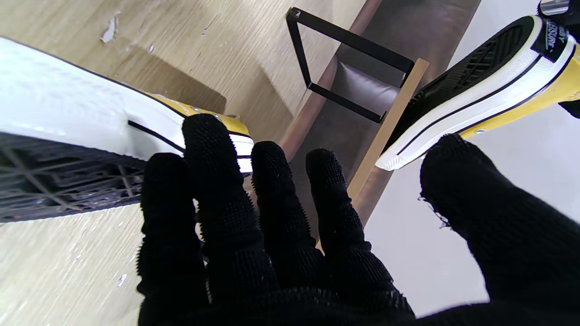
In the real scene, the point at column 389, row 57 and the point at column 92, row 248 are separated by thirty-two centimetres, point to point.
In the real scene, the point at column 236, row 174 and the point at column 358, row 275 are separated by six centimetres, point to point.
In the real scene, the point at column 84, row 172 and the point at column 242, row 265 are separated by seven centimetres, point to point.
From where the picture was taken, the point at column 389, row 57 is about twenty-five centimetres away.
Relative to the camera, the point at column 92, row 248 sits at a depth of twenty centimetres.
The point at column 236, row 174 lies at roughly eight centimetres from the camera.
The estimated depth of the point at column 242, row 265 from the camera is seven centimetres.
